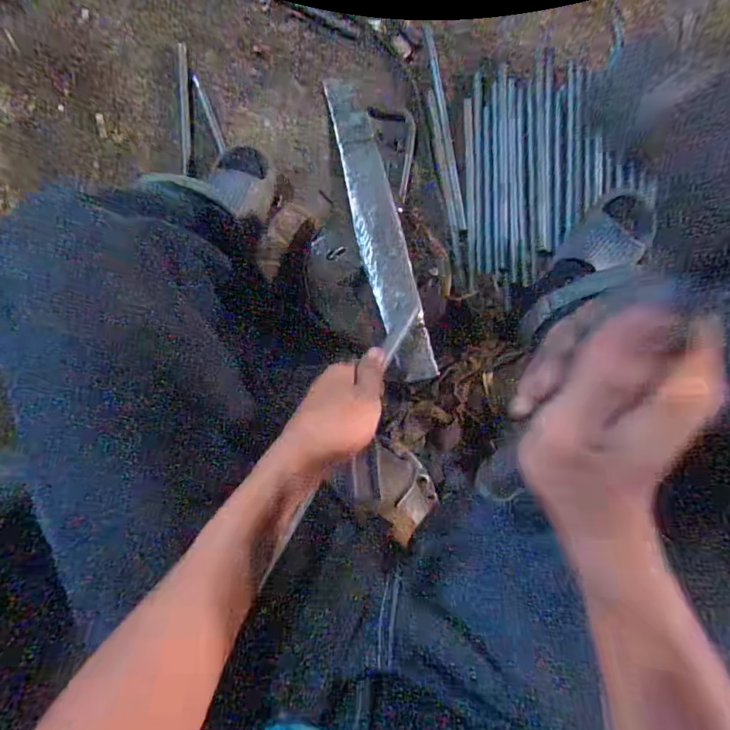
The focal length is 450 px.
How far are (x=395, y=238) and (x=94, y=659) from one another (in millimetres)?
387

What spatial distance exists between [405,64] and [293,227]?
399 mm

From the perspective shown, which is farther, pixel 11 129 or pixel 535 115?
pixel 535 115

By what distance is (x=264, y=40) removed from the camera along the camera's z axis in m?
0.732

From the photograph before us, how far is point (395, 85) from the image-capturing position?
765mm

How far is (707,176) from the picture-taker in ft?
1.862

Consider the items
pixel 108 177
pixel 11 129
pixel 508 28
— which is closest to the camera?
pixel 11 129

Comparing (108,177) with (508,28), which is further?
(508,28)

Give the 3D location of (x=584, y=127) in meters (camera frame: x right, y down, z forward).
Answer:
(0.348, -0.378, 0.716)

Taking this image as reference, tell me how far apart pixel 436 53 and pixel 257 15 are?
0.973 ft

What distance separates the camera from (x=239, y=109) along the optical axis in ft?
2.441

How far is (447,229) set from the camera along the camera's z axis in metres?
0.767

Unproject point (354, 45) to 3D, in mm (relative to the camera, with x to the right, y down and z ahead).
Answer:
(-17, -538, 757)

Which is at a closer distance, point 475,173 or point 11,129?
point 11,129

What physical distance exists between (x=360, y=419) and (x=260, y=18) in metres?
0.725

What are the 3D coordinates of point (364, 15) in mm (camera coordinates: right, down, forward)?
(-1, -580, 746)

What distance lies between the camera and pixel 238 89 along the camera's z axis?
739mm

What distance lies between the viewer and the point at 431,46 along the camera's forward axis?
75.6 cm

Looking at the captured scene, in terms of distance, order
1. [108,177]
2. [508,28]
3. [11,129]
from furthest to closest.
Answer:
[508,28]
[108,177]
[11,129]

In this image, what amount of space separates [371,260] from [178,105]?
54.2 centimetres

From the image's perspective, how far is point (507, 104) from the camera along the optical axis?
0.762 m

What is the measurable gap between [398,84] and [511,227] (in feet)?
1.018

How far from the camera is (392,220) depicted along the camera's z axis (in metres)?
0.439
